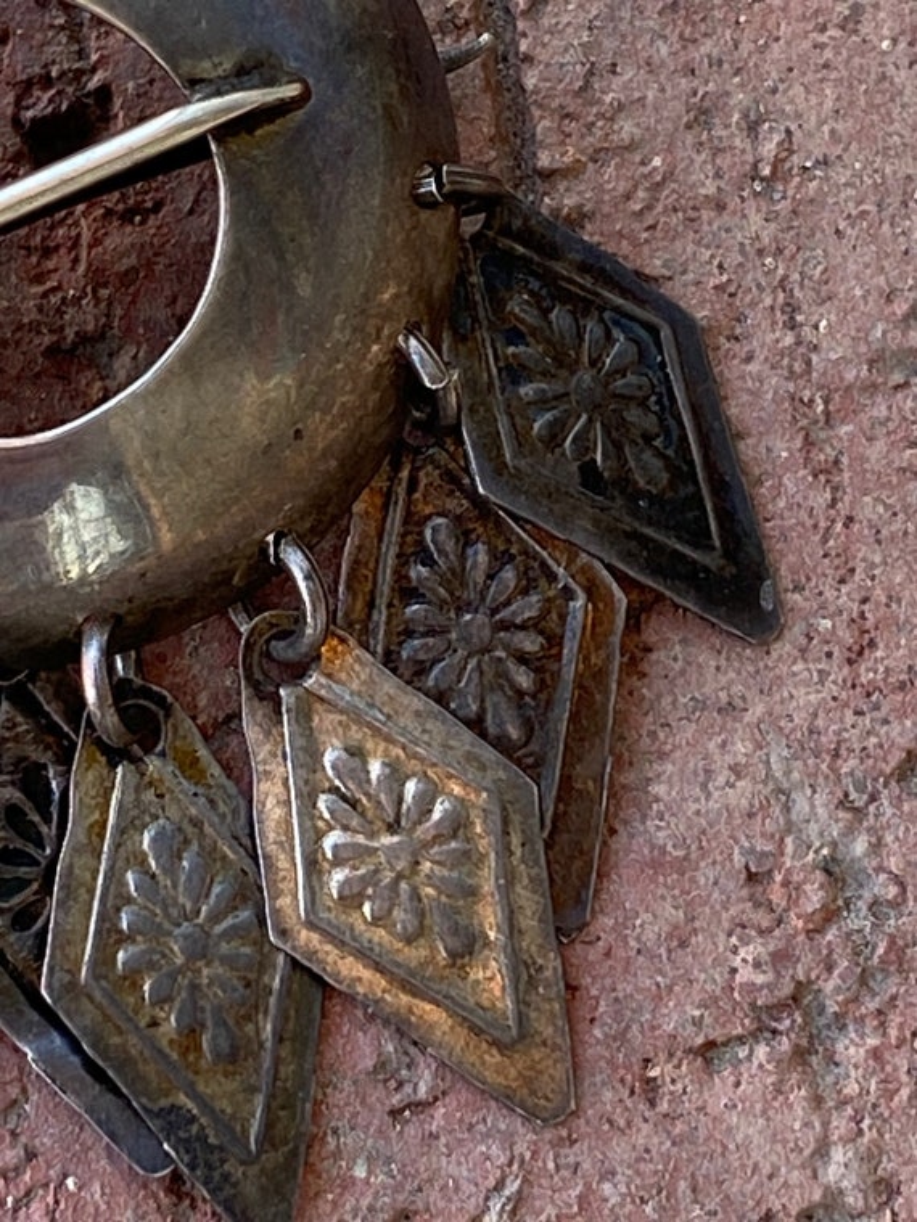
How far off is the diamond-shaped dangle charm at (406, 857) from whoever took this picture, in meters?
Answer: 0.149 m from the camera.
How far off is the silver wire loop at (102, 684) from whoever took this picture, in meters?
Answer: 0.143 m from the camera.
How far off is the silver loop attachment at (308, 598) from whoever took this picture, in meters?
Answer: 0.147 m from the camera.
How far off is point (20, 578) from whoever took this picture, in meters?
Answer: 0.143 m from the camera.
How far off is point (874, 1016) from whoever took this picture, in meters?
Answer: 0.152 m from the camera.
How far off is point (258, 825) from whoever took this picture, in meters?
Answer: 0.149 m from the camera.
